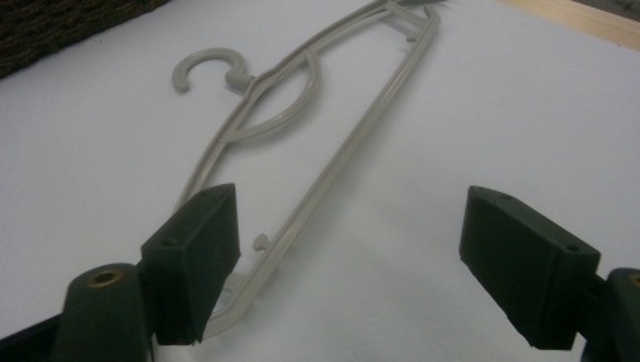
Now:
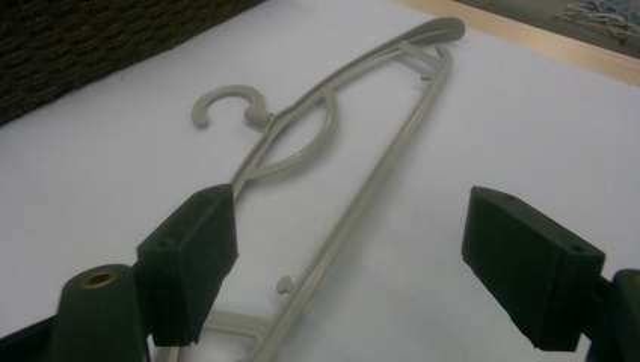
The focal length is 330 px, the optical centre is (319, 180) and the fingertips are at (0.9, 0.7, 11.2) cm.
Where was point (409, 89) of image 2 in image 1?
[394, 51]
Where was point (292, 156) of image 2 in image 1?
[272, 118]
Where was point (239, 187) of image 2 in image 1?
[219, 150]
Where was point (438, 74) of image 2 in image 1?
[424, 35]
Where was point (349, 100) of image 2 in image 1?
[332, 62]
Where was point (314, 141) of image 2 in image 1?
[295, 103]
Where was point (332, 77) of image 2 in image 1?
[316, 39]
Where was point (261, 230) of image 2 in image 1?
[240, 191]
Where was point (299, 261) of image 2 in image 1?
[275, 220]
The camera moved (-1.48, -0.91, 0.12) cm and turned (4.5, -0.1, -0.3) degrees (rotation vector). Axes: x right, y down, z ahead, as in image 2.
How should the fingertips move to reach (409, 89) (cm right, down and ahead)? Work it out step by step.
In image 1: (394, 51)
Lens distortion: small
With the camera's turn undone = (394, 51) rotated by (-4.5, 0.1, 0.3) degrees = (393, 80)
Disparity in x = 393 - 409 = -16 px
Pixels from centre = 393 - 319 = 74 px
Depth = (focal length * move right - pixels from centre * move ahead) / disparity = (330 * (-1.48) - 74 * 0.12) / (-16) = (-488.4 - 8.88) / (-16) = -497.28 / (-16) = 31.1 cm
Right of the camera ~ 8.6 cm
Down from the camera ~ -8.7 cm
From the fingertips = (right, down, depth) - fingertips = (8.6, -8.7, 31.1) - (0.9, 0.7, 11.2) = (7.7, -9.4, 19.9) cm
Is that point where the fingertips would close? no
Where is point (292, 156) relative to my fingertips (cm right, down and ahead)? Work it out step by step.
In image 1: (272, 118)
Lens distortion: small
With the camera's turn undone = (272, 118) rotated by (-4.5, 0.1, 0.3) degrees = (273, 144)
Disparity in x = 273 - 292 = -19 px
Pixels from centre = 273 - 319 = -46 px
Depth = (focal length * move right - pixels from centre * move ahead) / disparity = (330 * (-1.48) - (-46) * 0.12) / (-19) = (-488.4 - (-5.52)) / (-19) = -482.88 / (-19) = 25.4 cm
Right of the camera = (x - centre x) * depth / focal length = (292 - 319) * 25.4 / 330 = -2.1 cm
Down from the camera = (y - centre y) * depth / focal length = (156 - 180) * 25.4 / 330 = -1.8 cm
From the fingertips = (right, down, depth) - fingertips = (-2.1, -1.8, 25.4) - (0.9, 0.7, 11.2) = (-3.0, -2.5, 14.2) cm
Is that point where the fingertips would close? no
